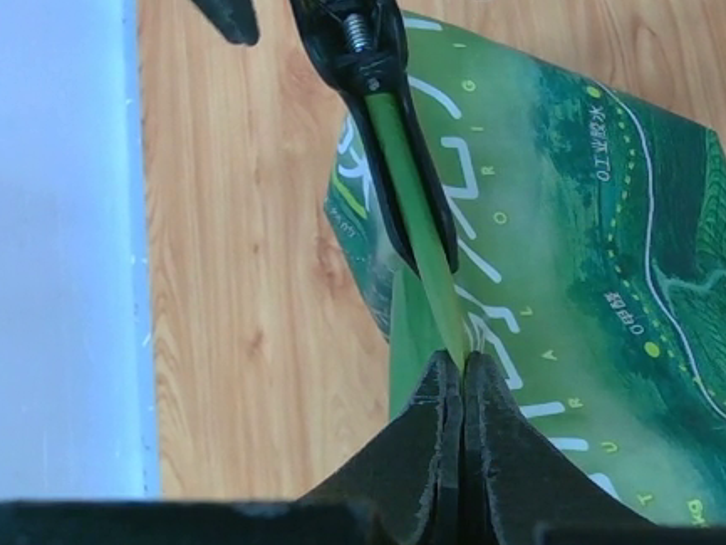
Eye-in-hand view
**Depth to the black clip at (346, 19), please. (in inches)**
Around 6.4 inches.

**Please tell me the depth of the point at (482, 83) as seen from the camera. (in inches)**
Around 8.0 inches.

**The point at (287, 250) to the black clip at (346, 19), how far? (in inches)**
Around 11.0 inches.

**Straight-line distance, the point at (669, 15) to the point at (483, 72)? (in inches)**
Around 6.5 inches.

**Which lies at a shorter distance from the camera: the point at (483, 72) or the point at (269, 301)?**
The point at (483, 72).

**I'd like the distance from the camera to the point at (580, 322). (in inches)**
Around 7.1 inches.

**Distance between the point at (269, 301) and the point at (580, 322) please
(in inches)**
Around 11.1 inches.

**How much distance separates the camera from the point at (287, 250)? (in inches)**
Around 17.2 inches.

